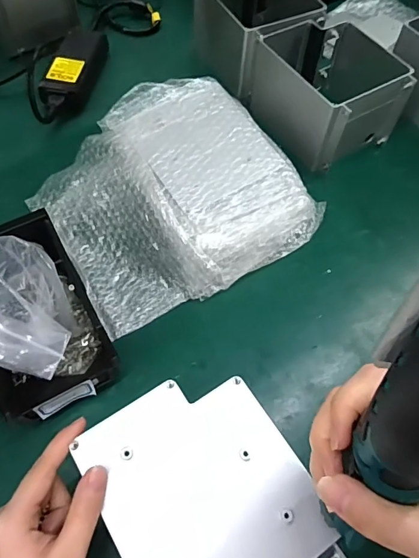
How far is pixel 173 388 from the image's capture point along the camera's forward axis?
0.318m

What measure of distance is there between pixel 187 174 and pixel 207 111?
3.82 inches

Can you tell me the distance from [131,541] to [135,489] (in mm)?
29

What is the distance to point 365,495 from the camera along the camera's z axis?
179mm

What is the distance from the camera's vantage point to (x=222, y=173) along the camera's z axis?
1.508 feet

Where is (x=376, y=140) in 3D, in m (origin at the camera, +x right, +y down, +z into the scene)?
(0.227, -0.189, 0.589)

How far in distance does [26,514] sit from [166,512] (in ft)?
0.278

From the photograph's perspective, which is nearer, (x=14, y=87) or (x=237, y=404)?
(x=237, y=404)

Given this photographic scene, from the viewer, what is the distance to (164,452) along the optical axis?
0.297m

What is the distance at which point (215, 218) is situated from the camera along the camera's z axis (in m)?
0.443

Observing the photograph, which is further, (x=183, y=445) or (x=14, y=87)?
(x=14, y=87)

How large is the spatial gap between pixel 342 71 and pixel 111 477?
1.908ft

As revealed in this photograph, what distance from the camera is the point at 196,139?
48.3 cm

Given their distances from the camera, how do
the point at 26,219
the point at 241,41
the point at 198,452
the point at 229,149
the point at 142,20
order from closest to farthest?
the point at 198,452
the point at 26,219
the point at 229,149
the point at 241,41
the point at 142,20

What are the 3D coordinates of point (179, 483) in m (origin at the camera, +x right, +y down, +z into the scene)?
(-0.020, 0.137, 0.288)

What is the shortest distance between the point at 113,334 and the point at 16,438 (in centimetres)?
12.7

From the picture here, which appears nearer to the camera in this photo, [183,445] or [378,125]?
[183,445]

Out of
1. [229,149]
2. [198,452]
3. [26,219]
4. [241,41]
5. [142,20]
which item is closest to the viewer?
[198,452]

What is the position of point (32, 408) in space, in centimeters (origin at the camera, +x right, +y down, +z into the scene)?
(-14.9, 10.9, 36.4)

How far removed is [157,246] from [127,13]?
0.486m

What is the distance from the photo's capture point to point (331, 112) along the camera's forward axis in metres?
0.487

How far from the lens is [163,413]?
30.9cm

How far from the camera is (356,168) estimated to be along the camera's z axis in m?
0.584
